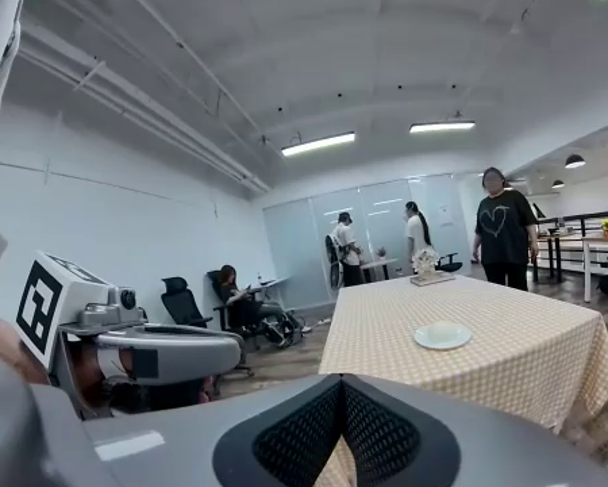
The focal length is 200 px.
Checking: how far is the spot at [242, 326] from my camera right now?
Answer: Seen from the camera, the spot at [242, 326] lies at a depth of 2.564 m.
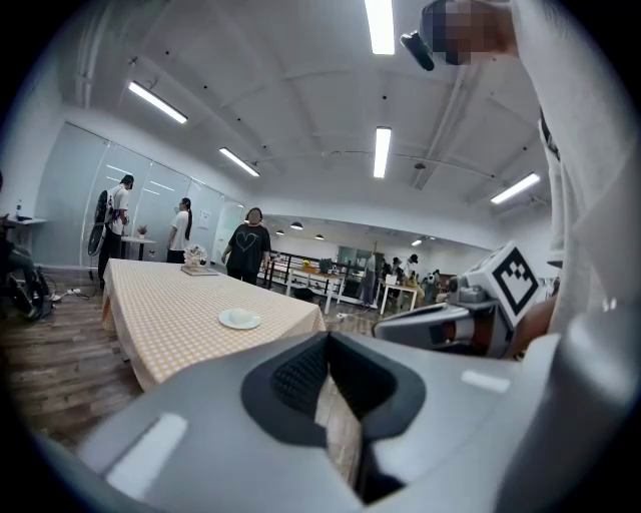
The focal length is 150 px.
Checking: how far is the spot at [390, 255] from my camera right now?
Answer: Seen from the camera, the spot at [390, 255] lies at a depth of 5.455 m.
